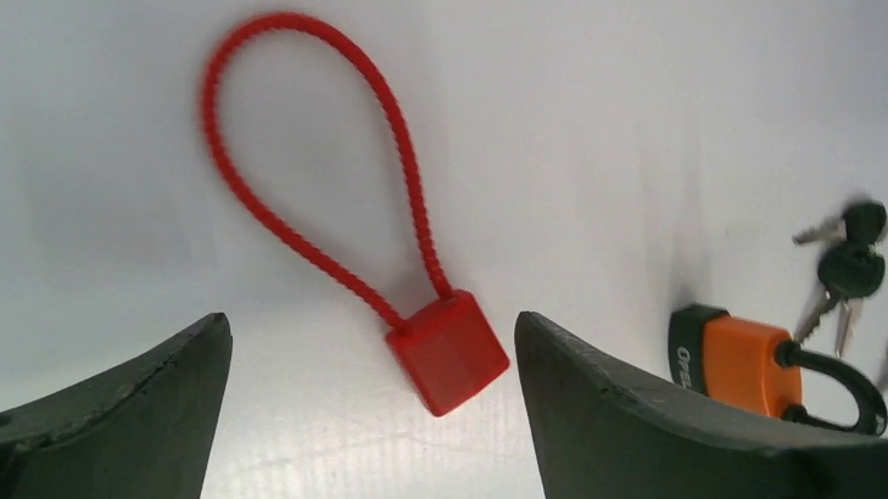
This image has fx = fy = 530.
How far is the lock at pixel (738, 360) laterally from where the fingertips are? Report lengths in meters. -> Right 0.140 m
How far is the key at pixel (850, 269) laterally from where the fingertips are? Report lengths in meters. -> Right 0.224 m
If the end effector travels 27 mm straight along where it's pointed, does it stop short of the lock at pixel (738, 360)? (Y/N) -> N
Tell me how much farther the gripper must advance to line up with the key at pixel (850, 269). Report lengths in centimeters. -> 7.1 cm
